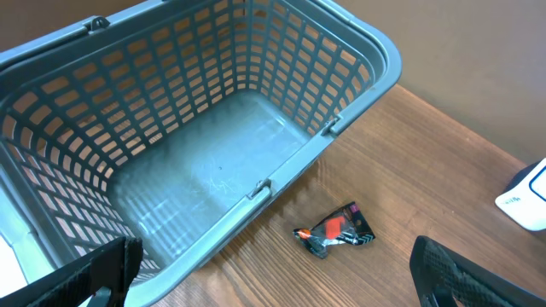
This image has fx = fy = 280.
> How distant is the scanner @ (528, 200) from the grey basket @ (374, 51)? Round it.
approx. 18 inches
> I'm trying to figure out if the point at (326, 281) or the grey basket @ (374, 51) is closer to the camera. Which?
the grey basket @ (374, 51)
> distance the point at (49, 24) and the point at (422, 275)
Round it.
approx. 24 inches
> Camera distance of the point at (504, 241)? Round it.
approx. 21 inches
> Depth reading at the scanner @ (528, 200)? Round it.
approx. 20 inches
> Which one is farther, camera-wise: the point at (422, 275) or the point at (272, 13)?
the point at (272, 13)
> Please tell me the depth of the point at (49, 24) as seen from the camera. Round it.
approx. 18 inches
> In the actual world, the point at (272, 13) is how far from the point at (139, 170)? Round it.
approx. 14 inches
